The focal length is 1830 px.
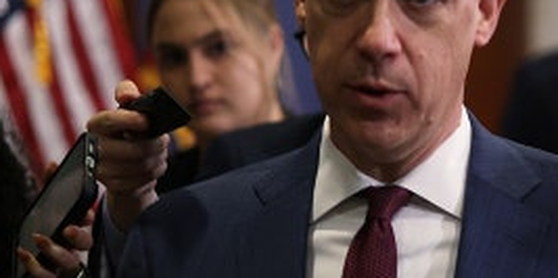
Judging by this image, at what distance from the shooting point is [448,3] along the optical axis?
7.75 feet

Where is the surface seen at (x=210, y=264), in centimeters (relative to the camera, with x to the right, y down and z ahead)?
(-9, 16, 231)

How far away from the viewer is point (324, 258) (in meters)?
2.31

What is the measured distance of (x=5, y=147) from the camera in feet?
11.4

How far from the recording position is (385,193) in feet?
7.58

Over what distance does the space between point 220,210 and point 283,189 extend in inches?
3.4

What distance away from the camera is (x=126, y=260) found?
7.63 ft

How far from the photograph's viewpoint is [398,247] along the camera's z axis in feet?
7.51

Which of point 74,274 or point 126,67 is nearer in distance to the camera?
point 74,274

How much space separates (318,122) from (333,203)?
79 centimetres

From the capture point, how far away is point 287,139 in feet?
10.1

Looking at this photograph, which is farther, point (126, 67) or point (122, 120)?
point (126, 67)

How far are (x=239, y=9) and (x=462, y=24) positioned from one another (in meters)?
2.06

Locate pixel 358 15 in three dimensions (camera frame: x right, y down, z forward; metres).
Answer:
(0.10, -0.16, 2.36)

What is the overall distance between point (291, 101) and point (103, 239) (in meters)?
3.26

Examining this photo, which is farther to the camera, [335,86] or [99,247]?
[99,247]

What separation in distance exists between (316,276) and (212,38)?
2141 millimetres

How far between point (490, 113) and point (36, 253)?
6.07 m

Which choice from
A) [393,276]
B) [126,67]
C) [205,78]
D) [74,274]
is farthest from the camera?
[126,67]

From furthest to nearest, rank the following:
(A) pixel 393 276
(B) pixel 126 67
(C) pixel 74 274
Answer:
(B) pixel 126 67
(C) pixel 74 274
(A) pixel 393 276

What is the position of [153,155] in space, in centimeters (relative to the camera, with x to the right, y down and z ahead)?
(-18, 2, 265)

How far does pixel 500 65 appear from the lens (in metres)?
8.65

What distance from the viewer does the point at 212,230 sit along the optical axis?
2344 mm
